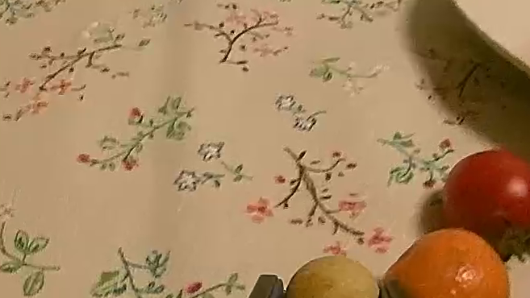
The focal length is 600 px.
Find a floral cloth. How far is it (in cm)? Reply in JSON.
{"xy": [107, 132], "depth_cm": 24.0}
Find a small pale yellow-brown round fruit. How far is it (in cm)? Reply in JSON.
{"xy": [331, 295], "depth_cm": 14.1}
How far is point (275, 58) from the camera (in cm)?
29.4
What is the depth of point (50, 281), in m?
0.185
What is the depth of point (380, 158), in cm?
25.1
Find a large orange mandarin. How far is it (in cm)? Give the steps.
Location: (448, 274)
Endpoints: (387, 272), (508, 278)
Size in pixels = sqrt((508 - 387)**2 + (278 - 272)**2) = 121 px
Physical size ~ 3.3 cm
Depth = focal length * physical size / size in pixels = 600 * 3.3 / 121 = 16.4 cm
